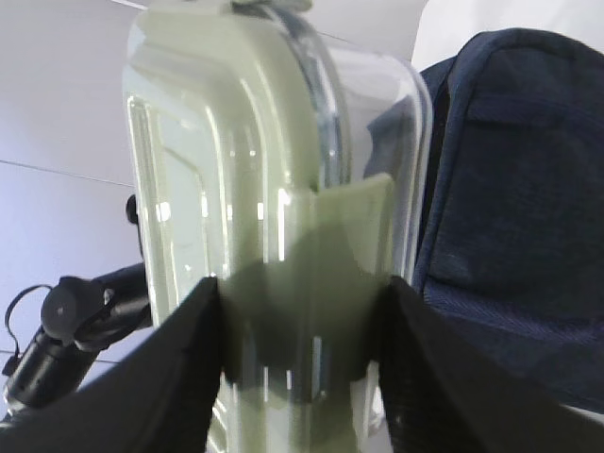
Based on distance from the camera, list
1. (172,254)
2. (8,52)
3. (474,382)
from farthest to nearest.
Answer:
1. (8,52)
2. (172,254)
3. (474,382)

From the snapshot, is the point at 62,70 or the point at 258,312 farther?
the point at 62,70

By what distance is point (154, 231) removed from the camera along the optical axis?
0.163 meters

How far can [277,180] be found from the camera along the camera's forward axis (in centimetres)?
9.2

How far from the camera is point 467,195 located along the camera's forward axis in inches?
10.67

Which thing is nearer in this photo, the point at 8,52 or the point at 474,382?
the point at 474,382

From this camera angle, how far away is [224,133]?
0.095 metres

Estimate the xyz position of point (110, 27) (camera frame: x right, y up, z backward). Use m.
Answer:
(-0.369, 0.347, -0.892)

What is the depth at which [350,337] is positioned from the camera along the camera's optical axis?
4.13 inches

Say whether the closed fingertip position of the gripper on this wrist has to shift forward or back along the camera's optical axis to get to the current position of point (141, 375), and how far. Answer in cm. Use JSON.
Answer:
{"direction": "back", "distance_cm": 3.5}

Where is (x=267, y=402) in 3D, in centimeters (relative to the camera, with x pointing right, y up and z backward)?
(-0.9, -4.7, -11.3)

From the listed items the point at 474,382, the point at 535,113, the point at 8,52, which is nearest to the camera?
the point at 474,382

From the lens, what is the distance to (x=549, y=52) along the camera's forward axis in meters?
0.280

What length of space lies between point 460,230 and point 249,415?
19.1 cm

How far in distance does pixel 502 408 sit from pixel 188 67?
92mm

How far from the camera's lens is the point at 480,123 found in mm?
268

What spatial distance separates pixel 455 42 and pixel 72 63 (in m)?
0.711

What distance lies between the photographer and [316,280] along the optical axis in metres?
0.098

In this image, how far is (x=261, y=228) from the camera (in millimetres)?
99

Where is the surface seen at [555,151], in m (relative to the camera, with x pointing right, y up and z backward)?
(0.144, 0.033, -0.267)

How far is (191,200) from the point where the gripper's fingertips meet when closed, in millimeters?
41

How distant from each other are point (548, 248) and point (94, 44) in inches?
35.49

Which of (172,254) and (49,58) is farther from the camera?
(49,58)

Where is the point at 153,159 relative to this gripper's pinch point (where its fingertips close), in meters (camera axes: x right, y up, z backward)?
(-0.047, 0.041, -0.027)

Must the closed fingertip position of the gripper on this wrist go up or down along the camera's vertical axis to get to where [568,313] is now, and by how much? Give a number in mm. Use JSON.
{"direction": "down", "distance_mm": 40}
